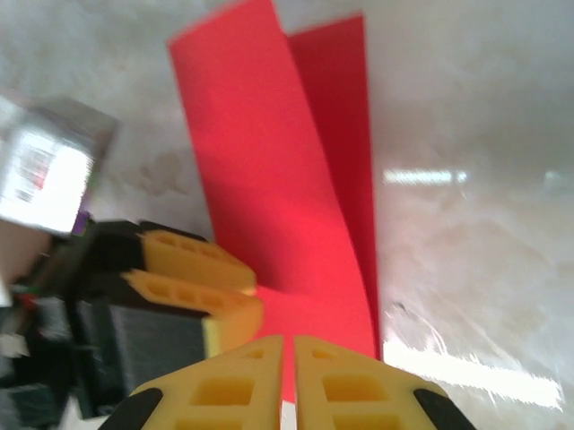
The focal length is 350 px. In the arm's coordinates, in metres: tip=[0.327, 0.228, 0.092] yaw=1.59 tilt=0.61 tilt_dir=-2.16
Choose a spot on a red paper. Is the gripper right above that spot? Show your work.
Red paper: at (285, 217)
Where the gripper would land: (376, 275)
Error right in the picture ≈ -0.045 m
Error up in the picture ≈ 0.026 m
Picture right, in the arm's axes = (cos(yaw), sin(yaw)) = (cos(1.59), sin(1.59)) = (-0.019, 1.000)
Picture up, in the arm's axes = (-sin(yaw), cos(yaw)) = (-1.000, -0.019)
Move = error right × picture right + error up × picture up = -0.045 × (-0.019, 1.000) + 0.026 × (-1.000, -0.019) = (-0.025, -0.045) m
Goal = tip + move = (0.327, 0.228) + (-0.025, -0.045) = (0.302, 0.183) m
Distance to move = √((-0.025)² + (-0.045)²) = 0.051 m
Lined up (within 0.02 m)? 0.051 ≥ 0.02, so no
